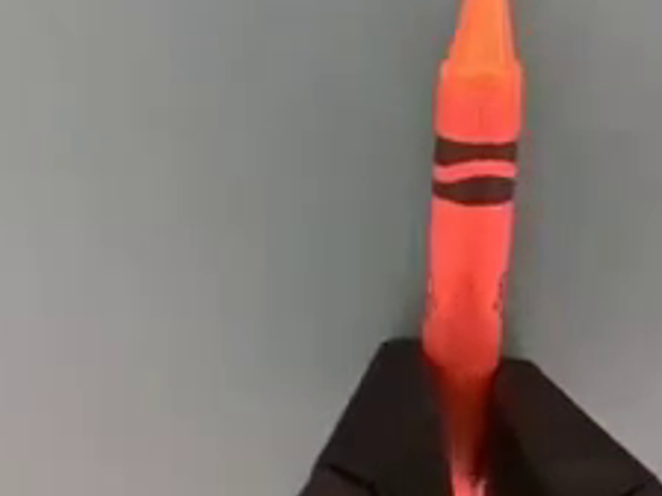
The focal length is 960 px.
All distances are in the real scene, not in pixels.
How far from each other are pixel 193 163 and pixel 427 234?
0.027 m

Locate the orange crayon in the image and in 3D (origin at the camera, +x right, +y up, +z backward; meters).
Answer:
[471,175], at (0.015, 0.008, -0.100)

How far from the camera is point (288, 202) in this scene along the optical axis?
106 mm

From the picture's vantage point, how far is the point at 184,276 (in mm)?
111

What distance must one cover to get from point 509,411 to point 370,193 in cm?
3.0

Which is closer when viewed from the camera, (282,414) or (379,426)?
(379,426)

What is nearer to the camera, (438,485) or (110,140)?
(438,485)

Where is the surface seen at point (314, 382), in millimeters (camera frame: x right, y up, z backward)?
(-2, -16, -114)

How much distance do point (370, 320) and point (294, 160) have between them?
0.068 ft

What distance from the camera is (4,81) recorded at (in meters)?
0.104

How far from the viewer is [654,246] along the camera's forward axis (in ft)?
0.340

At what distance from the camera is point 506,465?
0.270 ft

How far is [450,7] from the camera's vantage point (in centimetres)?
9.7

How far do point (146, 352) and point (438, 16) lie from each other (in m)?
0.052

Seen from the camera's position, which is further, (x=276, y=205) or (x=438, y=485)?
(x=276, y=205)

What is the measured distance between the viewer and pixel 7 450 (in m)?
0.122

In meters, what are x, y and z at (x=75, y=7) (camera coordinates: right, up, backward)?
(-0.026, 0.025, -0.100)

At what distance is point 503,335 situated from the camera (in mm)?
110
